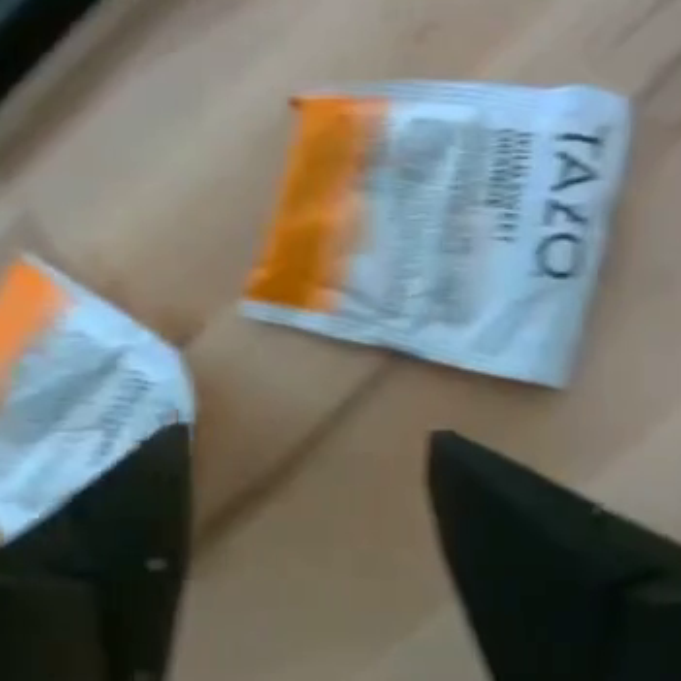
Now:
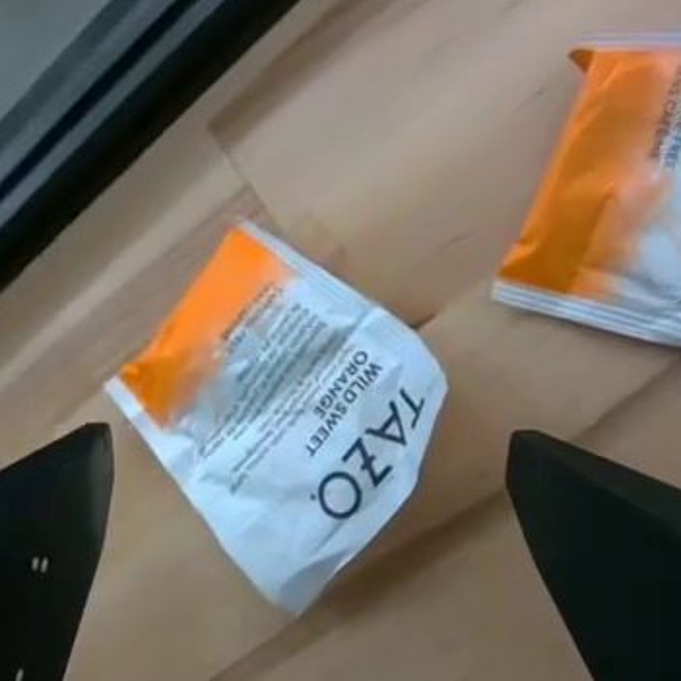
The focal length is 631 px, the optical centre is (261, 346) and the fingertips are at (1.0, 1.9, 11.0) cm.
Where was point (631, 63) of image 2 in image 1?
[335, 109]
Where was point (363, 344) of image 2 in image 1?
[136, 363]
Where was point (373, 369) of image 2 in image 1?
[145, 385]
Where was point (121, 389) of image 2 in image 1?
out of view
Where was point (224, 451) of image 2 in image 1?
[20, 471]
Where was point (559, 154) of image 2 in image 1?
[286, 187]
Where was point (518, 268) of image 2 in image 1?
[260, 287]
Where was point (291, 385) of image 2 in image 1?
[77, 405]
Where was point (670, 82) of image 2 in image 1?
[365, 127]
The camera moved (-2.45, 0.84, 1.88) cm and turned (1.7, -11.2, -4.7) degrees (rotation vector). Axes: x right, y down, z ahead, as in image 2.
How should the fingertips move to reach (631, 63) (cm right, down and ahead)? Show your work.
Same point in image 1: (335, 109)
Lens distortion: small
Corrected for the turn = (335, 109) rotated by (-1.7, 11.2, 4.7) degrees = (483, 132)
Disparity in x = 483 − 631 = -148 px
Pixels from centre = 483 − 261 = 222 px
Depth = (focal length × move right − pixels from centre × move ahead) / disparity = (631 × (-2.45) − 222 × 1.88) / (-148) = (-1545.95 − 417.36) / (-148) = -1963.31 / (-148) = 13.3 cm
Right of the camera ≈ 7.9 cm
Down from the camera ≈ -6.1 cm
From the fingertips = (right, down, depth) − fingertips = (7.9, -6.1, 13.3) − (1.0, 1.9, 11.0) = (6.9, -8.0, 2.3) cm
Between the fingers? no
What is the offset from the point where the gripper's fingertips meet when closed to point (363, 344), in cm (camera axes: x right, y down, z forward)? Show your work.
Same point in image 1: (136, 363)
Lens distortion: small
Corrected for the turn = (136, 363) rotated by (-1.7, 11.2, 4.7) degrees = (259, 376)
Disparity in x = 259 − 363 = -104 px
Pixels from centre = 259 − 261 = -2 px
Depth = (focal length × move right − pixels from centre × move ahead) / disparity = (631 × (-2.45) − (-2) × 1.88) / (-104) = (-1545.95 − (-3.76)) / (-104) = -1542.19 / (-104) = 14.8 cm
Right of the camera = (x − centre x) × depth / focal length = (363 − 261) × 14.8 / 631 = 2.4 cm
Down from the camera = (y − centre y) × depth / focal length = (344 − 346) × 14.8 / 631 = 0.0 cm
From the fingertips = (right, down, depth) − fingertips = (2.4, 0.0, 14.8) − (1.0, 1.9, 11.0) = (1.4, -1.9, 3.8) cm
Between the fingers? no
